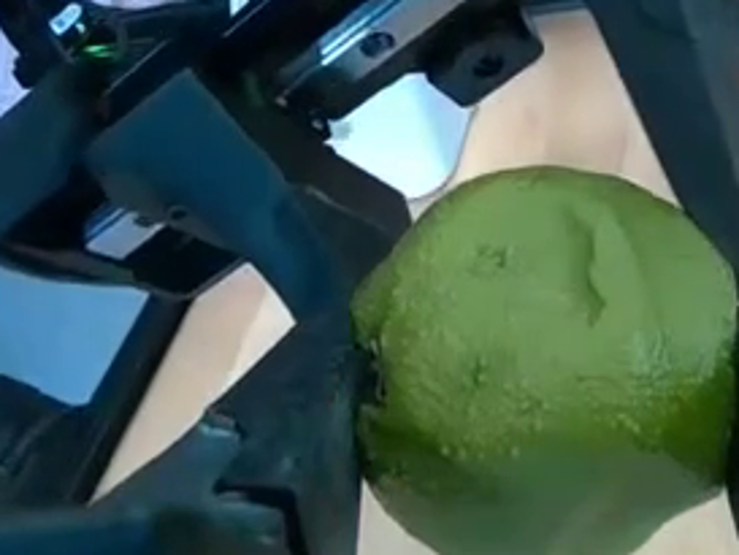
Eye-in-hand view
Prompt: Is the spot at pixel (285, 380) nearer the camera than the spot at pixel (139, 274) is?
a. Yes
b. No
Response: a.

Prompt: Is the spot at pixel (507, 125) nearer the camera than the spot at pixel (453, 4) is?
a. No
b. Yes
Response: a.

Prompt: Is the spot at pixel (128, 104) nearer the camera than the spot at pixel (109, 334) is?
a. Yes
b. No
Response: a.

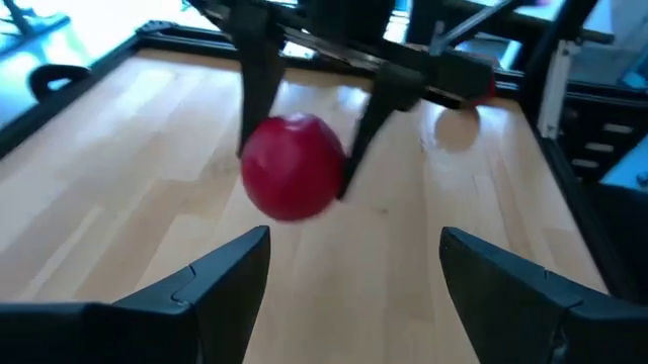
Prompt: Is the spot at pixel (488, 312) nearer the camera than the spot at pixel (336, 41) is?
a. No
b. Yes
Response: b.

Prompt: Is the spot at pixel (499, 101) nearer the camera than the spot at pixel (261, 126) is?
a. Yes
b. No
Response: b.

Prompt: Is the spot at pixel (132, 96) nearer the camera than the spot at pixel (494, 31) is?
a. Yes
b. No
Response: a.

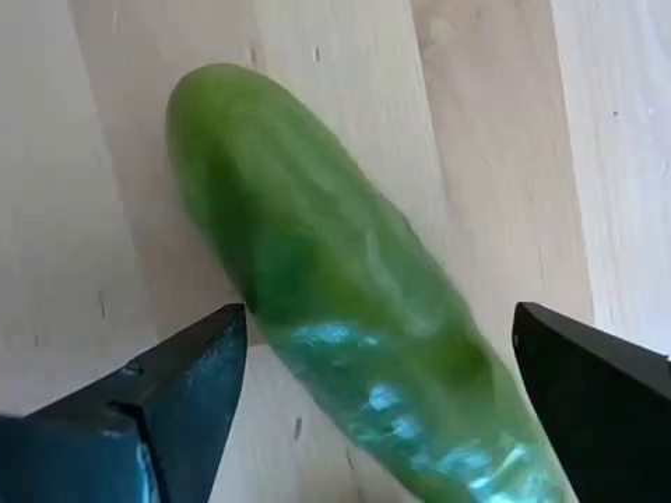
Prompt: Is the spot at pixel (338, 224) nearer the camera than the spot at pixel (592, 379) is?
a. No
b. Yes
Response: a.

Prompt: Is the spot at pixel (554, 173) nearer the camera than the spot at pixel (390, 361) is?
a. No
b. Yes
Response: a.

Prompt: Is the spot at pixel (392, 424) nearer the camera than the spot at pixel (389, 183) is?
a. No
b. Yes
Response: b.

